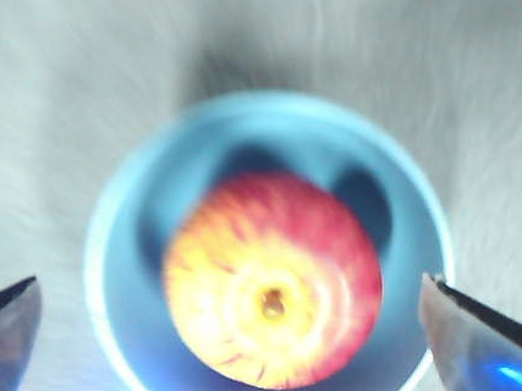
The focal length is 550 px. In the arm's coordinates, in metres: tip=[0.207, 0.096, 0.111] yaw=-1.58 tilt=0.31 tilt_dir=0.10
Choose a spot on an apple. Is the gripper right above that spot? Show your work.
Apple: at (275, 280)
Going straight down, the gripper lands at: (241, 256)
Offset right in the picture ≈ 0.011 m
Offset up in the picture ≈ -0.009 m
Picture right, in the arm's axes = (cos(yaw), sin(yaw)) = (cos(-1.58), sin(-1.58)) = (-0.009, -1.000)
Picture up, in the arm's axes = (-sin(yaw), cos(yaw)) = (1.000, -0.009)
Move = offset right × picture right + offset up × picture up = 0.011 × (-0.009, -1.000) + (-0.009) × (1.000, -0.009) = (-0.009, -0.011) m
Goal = tip + move = (0.207, 0.096) + (-0.009, -0.011) = (0.198, 0.085) m
Length of the move = √((-0.009)² + (-0.011)²) = 0.014 m
Lined up (within 0.02 m)? 0.014 < 0.02, so yes
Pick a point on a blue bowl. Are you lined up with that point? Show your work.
Blue bowl: at (120, 297)
Going straight down, the gripper lands at: (241, 256)
Offset right in the picture ≈ -0.044 m
Offset up in the picture ≈ -0.020 m
Picture right, in the arm's axes = (cos(yaw), sin(yaw)) = (cos(-1.58), sin(-1.58)) = (-0.009, -1.000)
Picture up, in the arm's axes = (-sin(yaw), cos(yaw)) = (1.000, -0.009)
Move = offset right × picture right + offset up × picture up = -0.044 × (-0.009, -1.000) + (-0.020) × (1.000, -0.009) = (-0.020, 0.044) m
Goal = tip + move = (0.207, 0.096) + (-0.020, 0.044) = (0.187, 0.140) m
Length of the move = √((-0.020)² + 0.044²) = 0.048 m
Lined up (within 0.02 m)? 0.048 ≥ 0.02, so no
